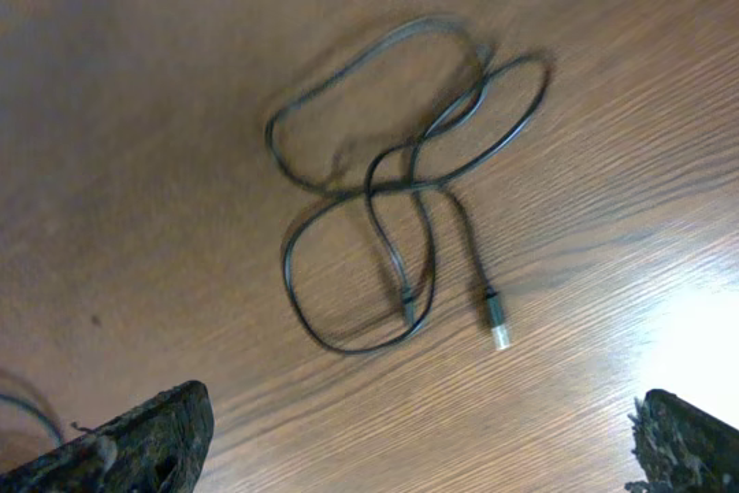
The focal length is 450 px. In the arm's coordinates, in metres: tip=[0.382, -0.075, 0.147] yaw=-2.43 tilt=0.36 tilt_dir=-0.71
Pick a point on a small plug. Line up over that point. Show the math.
Small plug: pixel (491, 296)
Where the gripper would land: (445, 290)
Error right in the picture ≈ 0.026 m
Error up in the picture ≈ -0.002 m
Picture right, in the arm's axes = (cos(yaw), sin(yaw)) = (cos(-2.43), sin(-2.43)) = (-0.757, -0.653)
Picture up, in the arm's axes = (-sin(yaw), cos(yaw)) = (0.653, -0.757)
Move = error right · picture right + error up · picture up = 0.026 · (-0.757, -0.653) + (-0.002) · (0.653, -0.757) = (-0.021, -0.015) m
New position = tip + move = (0.382, -0.075) + (-0.021, -0.015) = (0.361, -0.090) m
Distance to move = √((-0.021)² + (-0.015)²) = 0.026 m
Already lined up (within 0.02 m)? 0.026 ≥ 0.02, so no
